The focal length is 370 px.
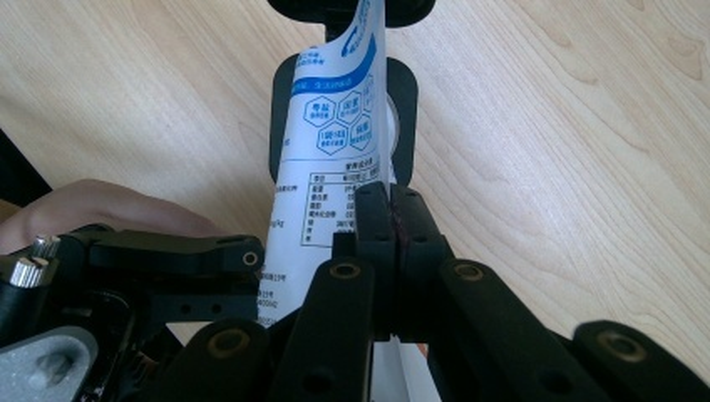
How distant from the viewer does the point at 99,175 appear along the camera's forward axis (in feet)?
0.876

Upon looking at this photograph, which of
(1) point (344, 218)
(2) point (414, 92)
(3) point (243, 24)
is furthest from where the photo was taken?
(3) point (243, 24)

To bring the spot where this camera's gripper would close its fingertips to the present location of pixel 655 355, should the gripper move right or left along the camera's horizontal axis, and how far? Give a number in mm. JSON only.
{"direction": "right", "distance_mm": 36}

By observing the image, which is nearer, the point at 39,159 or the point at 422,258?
the point at 422,258

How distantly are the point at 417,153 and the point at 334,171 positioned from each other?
0.140 m

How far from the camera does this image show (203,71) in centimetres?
26.2

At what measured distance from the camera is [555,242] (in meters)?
0.273

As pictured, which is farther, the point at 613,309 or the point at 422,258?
the point at 613,309

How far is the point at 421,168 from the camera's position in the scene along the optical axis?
268 mm

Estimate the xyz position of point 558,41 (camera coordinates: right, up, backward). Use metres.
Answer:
(0.149, 0.117, -0.263)

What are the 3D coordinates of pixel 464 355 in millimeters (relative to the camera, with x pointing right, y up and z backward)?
(19, -27, -63)

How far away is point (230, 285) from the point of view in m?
0.134

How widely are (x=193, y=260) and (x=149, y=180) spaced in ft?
0.580

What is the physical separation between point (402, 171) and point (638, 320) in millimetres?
241

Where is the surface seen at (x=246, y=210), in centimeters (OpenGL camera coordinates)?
(-7.9, -0.7, -26.9)

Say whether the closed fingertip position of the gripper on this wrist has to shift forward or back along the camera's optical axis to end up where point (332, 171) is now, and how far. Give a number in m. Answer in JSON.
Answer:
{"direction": "forward", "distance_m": 0.028}

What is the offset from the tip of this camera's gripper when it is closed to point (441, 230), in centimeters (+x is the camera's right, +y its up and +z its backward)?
(5.6, -1.5, -15.9)

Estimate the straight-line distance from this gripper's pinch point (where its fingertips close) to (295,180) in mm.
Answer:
42

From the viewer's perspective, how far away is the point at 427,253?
0.264 feet

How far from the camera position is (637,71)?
0.870 ft

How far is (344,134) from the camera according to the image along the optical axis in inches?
5.64

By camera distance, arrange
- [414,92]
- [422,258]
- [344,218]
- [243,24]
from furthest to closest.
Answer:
1. [243,24]
2. [414,92]
3. [344,218]
4. [422,258]

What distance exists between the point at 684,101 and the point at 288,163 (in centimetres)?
30.3

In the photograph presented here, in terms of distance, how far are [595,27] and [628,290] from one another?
0.652 feet

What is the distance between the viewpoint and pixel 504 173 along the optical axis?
26.9 centimetres

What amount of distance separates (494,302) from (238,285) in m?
0.098

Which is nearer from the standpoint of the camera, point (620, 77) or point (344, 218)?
point (344, 218)
